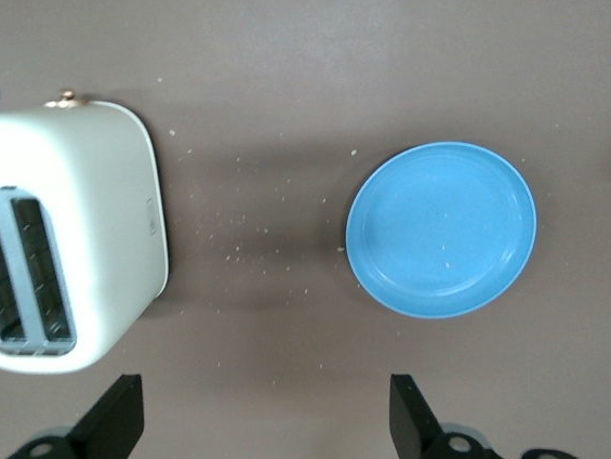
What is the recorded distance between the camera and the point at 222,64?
0.425 meters

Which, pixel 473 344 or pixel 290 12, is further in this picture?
pixel 473 344

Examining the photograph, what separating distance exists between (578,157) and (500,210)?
3.75 inches

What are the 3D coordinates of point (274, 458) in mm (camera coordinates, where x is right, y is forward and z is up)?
(-45, 593, -324)

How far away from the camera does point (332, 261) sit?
49.1 cm

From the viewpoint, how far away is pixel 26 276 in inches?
13.20

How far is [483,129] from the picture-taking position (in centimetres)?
43.6

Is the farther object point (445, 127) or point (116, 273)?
point (445, 127)

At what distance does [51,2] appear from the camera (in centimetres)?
41.2

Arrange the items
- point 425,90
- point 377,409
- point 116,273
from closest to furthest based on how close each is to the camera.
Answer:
point 116,273 < point 425,90 < point 377,409

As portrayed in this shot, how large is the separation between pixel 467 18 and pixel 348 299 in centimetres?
32.2

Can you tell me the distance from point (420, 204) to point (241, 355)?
29.2 cm

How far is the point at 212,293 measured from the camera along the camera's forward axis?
51.3 cm

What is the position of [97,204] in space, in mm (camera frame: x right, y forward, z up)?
(-175, 348, 22)

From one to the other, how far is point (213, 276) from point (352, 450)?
31.4 cm

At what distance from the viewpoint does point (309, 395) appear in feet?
1.819

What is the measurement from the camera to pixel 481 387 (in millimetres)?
538
